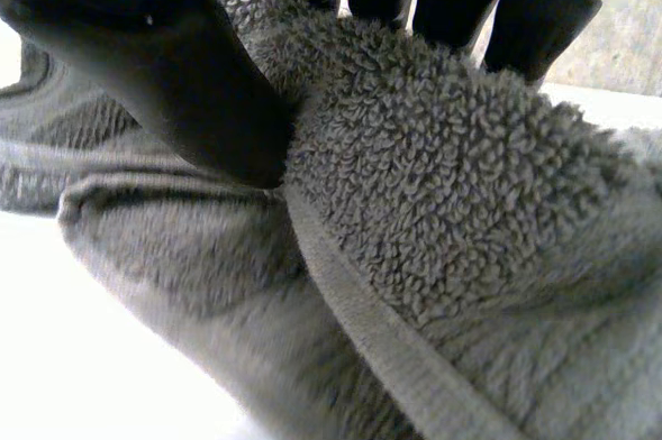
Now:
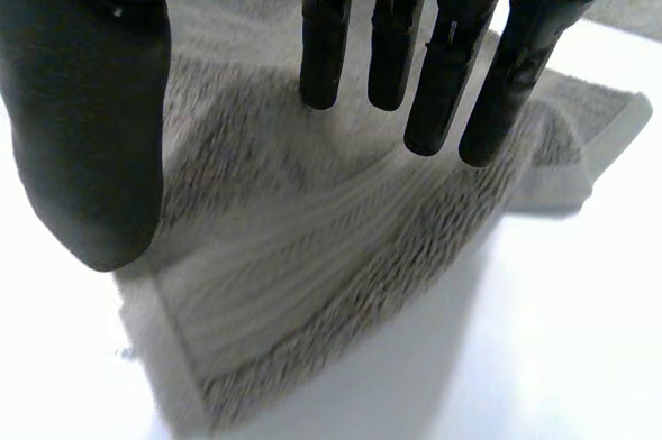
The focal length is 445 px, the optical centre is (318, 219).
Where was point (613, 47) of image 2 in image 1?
out of view
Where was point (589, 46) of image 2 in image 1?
out of view
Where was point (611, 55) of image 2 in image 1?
out of view
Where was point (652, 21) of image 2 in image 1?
out of view
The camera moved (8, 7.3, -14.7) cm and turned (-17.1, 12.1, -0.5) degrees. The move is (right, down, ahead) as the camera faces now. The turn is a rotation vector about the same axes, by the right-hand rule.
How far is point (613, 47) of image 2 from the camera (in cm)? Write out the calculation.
In image 1: out of view, so can't triangulate
Estimated depth: about 49.2 cm
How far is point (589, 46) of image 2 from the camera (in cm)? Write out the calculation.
In image 1: out of view, so can't triangulate
Estimated depth: about 48.5 cm
